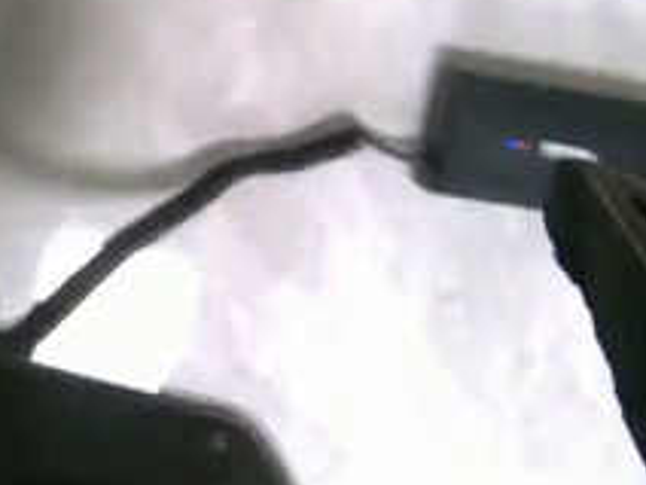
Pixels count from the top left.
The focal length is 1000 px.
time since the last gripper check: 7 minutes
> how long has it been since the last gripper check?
7 minutes
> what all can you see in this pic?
there's a dark box with a small logo, a black cable, a pale surface, and dark parts at the right edge and bottom left.
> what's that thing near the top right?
it's a dark rectangular box with a small red, blue and white marking on it.
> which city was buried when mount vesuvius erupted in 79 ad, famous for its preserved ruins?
pompeii
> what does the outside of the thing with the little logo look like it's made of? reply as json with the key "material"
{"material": "plastic"}
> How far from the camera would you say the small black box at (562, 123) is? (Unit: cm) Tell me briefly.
Depth: 81.5 centimeters.
